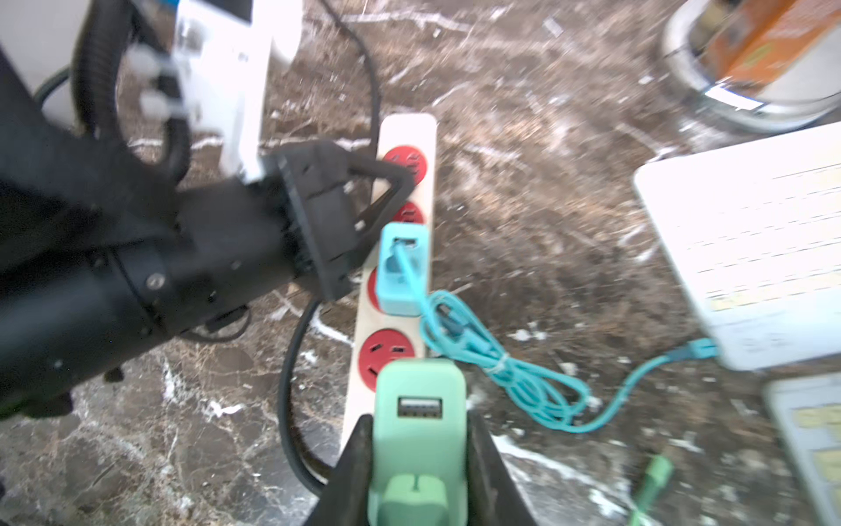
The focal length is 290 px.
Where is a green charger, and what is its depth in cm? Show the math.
Location: (418, 477)
Edges: (372, 442), (466, 442)
Size in pixels = 466 - 372 = 94 px
Physical size ≈ 2.5 cm
Depth = focal length · physical size / size in pixels = 290 · 2.5 / 94 = 7.7 cm
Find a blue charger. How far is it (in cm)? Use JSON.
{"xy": [398, 302], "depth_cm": 15.3}
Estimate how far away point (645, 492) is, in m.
0.175
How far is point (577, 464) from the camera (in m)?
0.183
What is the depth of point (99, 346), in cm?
10.0
